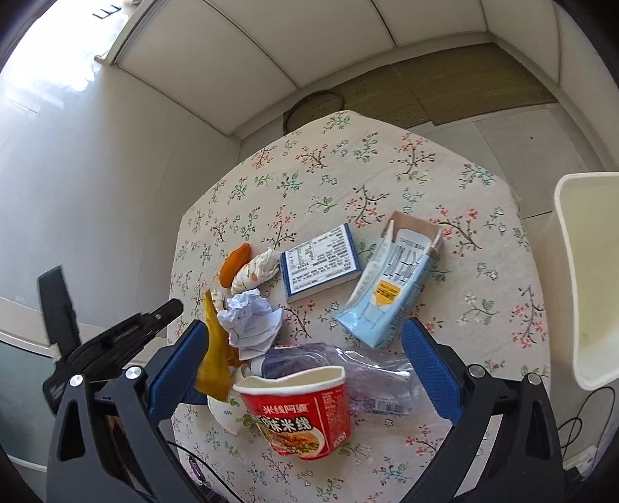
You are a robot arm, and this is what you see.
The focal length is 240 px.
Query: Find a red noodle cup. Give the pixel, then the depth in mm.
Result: (306,414), 161 millimetres
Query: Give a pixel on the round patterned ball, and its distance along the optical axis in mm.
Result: I don't see any round patterned ball in this image.
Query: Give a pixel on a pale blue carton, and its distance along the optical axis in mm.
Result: (391,286), 195 millimetres
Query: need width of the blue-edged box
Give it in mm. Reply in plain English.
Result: Maybe 58 millimetres.
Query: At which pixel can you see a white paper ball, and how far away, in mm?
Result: (252,321), 254 millimetres
